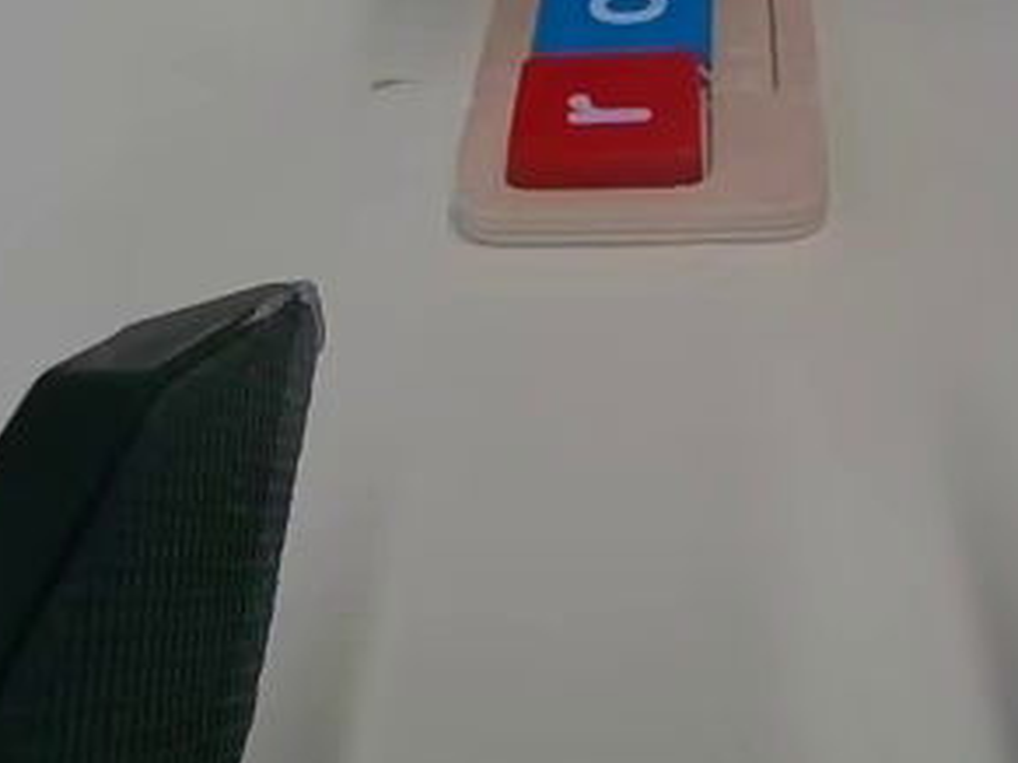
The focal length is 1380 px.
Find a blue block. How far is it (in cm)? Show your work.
Location: (599, 8)
Opposite edges: (540, 14), (711, 14)
Span in pixels = 711 - 540 = 171 px
Real span: about 3.2 cm
Depth = focal length * real span / span in pixels = 1380 * 3.2 / 171 = 25.8 cm
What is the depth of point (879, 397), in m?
0.19
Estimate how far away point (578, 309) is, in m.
0.21
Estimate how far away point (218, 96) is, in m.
0.26
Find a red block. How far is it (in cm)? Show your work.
Location: (592, 120)
Opposite edges: (515, 120), (704, 120)
Span in pixels = 704 - 515 = 189 px
Real span: about 3.2 cm
Depth = focal length * real span / span in pixels = 1380 * 3.2 / 189 = 23.4 cm
